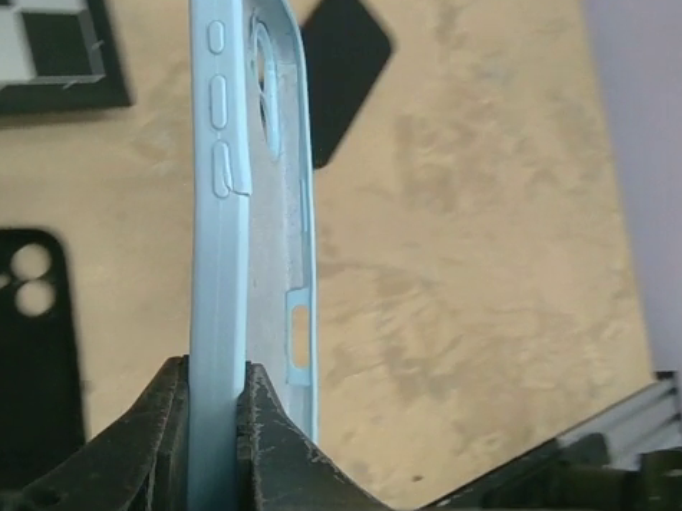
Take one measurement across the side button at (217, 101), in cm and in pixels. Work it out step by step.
Real size: about 1.2 cm
Endpoints: (216, 75), (219, 129)
Apparent size = sqrt((219 - 216)^2 + (129 - 75)^2) = 54 px
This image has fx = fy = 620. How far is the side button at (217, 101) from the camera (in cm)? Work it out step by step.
Depth = focal length * real size / apparent size = 620 * 1.2 / 54 = 13.8 cm
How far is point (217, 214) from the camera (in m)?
0.123
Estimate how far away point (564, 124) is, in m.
0.658
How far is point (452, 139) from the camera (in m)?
0.529
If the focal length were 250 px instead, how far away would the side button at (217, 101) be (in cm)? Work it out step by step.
Depth = focal length * real size / apparent size = 250 * 1.2 / 54 = 5.6 cm
